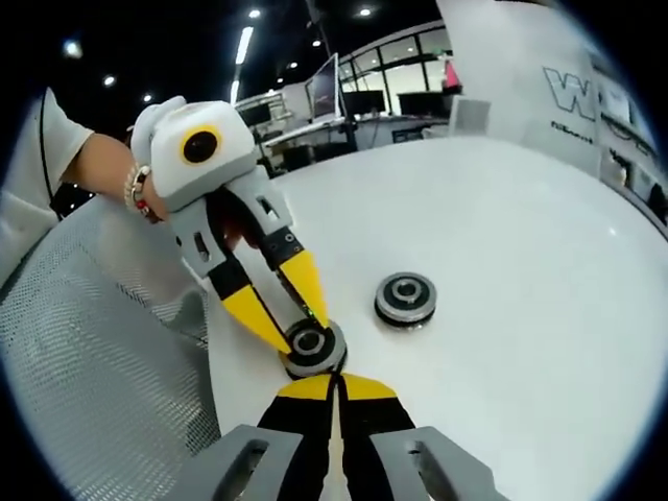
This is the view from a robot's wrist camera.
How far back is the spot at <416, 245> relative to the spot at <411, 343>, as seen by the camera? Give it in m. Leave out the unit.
0.077
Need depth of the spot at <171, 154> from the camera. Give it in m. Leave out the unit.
0.084
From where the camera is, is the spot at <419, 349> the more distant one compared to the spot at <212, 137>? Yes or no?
Yes
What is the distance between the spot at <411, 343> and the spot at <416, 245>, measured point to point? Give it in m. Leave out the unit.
0.109
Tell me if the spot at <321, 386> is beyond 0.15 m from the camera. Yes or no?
No
